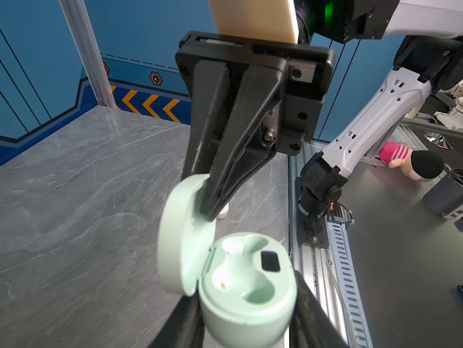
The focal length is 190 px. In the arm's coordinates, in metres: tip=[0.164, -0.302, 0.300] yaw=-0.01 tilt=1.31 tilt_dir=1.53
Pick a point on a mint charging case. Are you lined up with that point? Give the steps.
Mint charging case: at (240, 270)
Going straight down, the gripper lands at: (245, 283)
Gap right in the picture ≈ -0.004 m
Gap up in the picture ≈ -0.003 m
Picture right, in the arm's axes = (cos(yaw), sin(yaw)) = (cos(-0.01), sin(-0.01)) = (1.000, -0.010)
Picture up, in the arm's axes = (-sin(yaw), cos(yaw)) = (0.010, 1.000)
Move = gap right · picture right + gap up · picture up = -0.004 · (1.000, -0.010) + (-0.003) · (0.010, 1.000) = (-0.004, -0.003) m
Target = tip + move = (0.164, -0.302) + (-0.004, -0.003) = (0.160, -0.305) m
Distance to move = √((-0.004)² + (-0.003)²) = 0.005 m
Lined up (within 0.02 m)? 0.005 < 0.02, so yes
